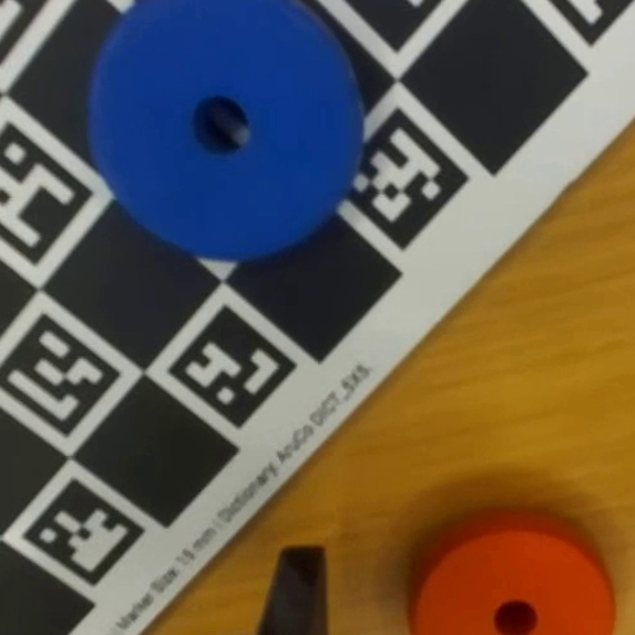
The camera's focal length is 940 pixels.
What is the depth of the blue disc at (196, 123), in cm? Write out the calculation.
Actual size ≈ 3.7 cm
Endpoints: (88, 123), (363, 123)
Size in pixels = 363 - 88 = 275 px
Depth = focal length × actual size / size in pixels = 940 × 3.7 / 275 = 12.6 cm
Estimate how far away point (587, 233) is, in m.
0.154
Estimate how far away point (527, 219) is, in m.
0.146
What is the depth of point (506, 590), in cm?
16.4
